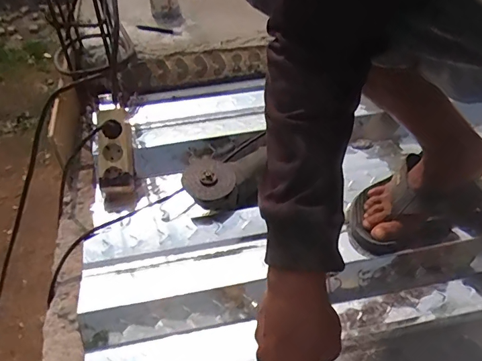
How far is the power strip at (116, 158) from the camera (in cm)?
77.7
